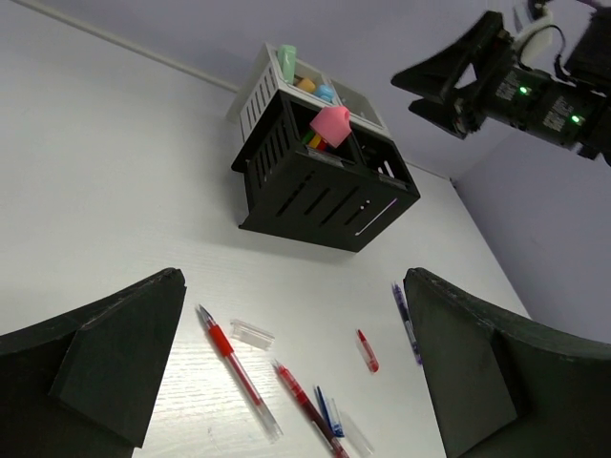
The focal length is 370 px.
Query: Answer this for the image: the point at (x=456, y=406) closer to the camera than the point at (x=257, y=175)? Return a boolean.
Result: True
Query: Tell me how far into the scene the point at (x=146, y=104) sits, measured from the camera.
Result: 47.9 centimetres.
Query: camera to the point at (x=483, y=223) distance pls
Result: 92.1 centimetres.
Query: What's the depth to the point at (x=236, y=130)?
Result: 55.6 centimetres.
